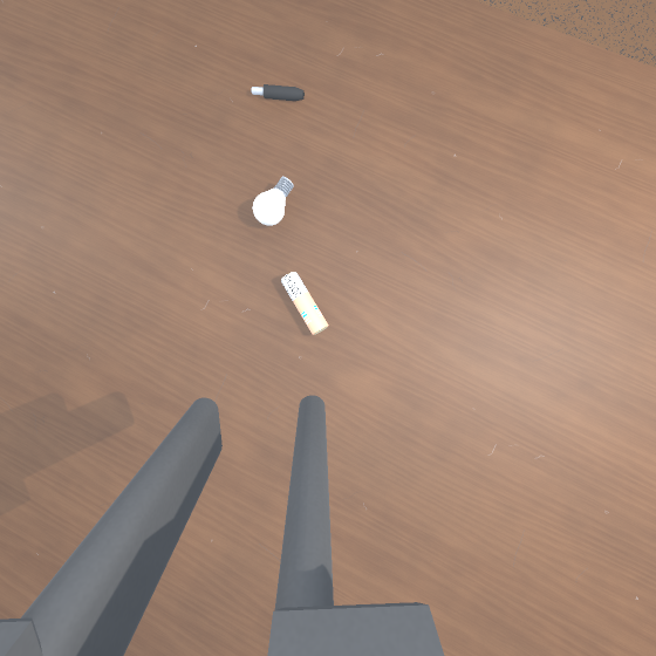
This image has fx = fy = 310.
Question: How far is the point at column 554, row 14 from where the picture was taken?
A. 1273 mm B. 2278 mm
Answer: A.

Question: how far away is the battery at pixel column 303, row 302 from the camera in this shot
A. 236 mm B. 148 mm
Answer: A.

Question: Please tell me the depth of the plug at pixel column 279, row 93 as seen from the camera.
A. 261 mm B. 134 mm
Answer: A.

Question: Please report the distance between the lens and the point at column 252, row 568.
A. 231 mm B. 396 mm
Answer: A.

Question: From the camera, how far is the bulb at pixel column 272, row 203?
A. 1134 mm B. 516 mm C. 2490 mm D. 235 mm
Answer: D.

Question: Estimate the distance that separates the bulb at pixel column 272, row 203 and the point at column 252, row 568.
A. 273 mm B. 433 mm
Answer: A.

